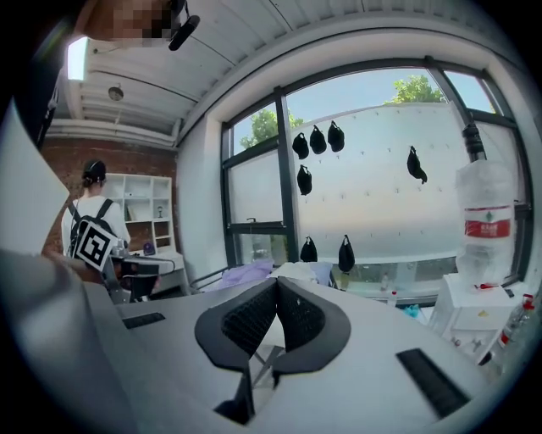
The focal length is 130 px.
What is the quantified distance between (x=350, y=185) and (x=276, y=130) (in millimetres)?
895

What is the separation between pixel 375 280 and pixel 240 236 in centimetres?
149.8

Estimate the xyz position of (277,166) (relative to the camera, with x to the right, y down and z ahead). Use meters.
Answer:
(-0.005, -0.470, 1.170)

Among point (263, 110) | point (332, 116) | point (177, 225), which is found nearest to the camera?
point (332, 116)

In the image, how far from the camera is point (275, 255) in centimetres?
129.0

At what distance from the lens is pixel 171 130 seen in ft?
5.310

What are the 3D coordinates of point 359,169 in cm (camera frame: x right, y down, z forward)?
(61.5, -34.7, 84.0)

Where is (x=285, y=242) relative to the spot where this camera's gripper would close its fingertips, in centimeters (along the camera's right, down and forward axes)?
(8.3, 19.7, 110.1)

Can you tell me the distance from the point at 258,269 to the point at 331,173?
888 mm

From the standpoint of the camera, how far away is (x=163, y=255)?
4.583 feet

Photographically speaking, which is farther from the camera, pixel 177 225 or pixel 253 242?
pixel 177 225

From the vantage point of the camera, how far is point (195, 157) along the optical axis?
1480mm

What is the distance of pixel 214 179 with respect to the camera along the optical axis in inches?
57.82

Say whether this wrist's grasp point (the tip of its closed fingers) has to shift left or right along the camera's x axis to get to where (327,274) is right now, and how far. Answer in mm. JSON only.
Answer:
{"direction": "right", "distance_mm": 256}

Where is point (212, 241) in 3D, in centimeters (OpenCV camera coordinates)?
(-78.5, 30.5, 143.4)

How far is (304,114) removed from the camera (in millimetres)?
1030

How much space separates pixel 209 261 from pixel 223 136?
164.3 centimetres

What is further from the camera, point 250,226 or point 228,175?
point 228,175

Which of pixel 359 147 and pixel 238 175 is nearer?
pixel 359 147

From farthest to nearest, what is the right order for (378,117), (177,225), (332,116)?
(177,225) > (332,116) > (378,117)

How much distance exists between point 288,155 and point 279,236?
2.484 ft

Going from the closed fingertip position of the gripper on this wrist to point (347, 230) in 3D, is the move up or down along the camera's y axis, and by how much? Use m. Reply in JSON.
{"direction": "down", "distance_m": 0.057}

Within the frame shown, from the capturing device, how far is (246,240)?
1512mm

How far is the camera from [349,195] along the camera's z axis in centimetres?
89.7

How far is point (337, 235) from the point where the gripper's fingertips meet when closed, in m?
0.985

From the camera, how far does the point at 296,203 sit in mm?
1107

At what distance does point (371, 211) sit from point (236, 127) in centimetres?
187.3
